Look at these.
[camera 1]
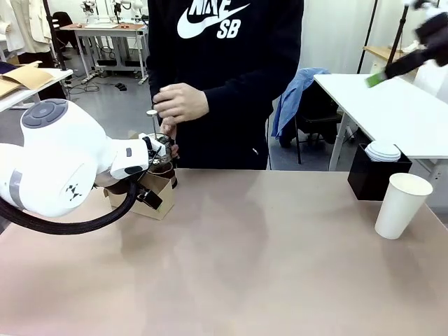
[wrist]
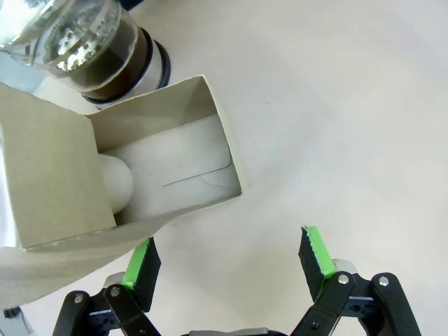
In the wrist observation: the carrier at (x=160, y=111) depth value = 20.6 centimeters
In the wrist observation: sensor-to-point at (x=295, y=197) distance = 23.3 centimeters
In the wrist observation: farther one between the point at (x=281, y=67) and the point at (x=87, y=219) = the point at (x=281, y=67)
